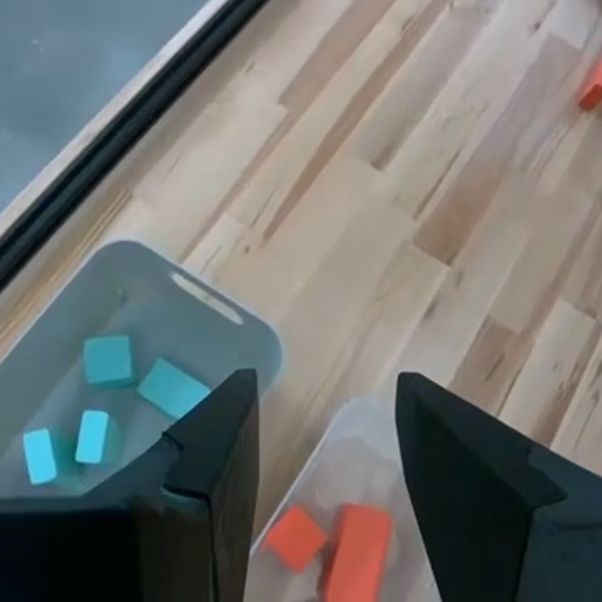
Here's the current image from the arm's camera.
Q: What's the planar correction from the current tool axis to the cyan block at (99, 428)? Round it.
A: 13 cm to the left and 12 cm down
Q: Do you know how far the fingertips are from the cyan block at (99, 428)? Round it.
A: 25 cm
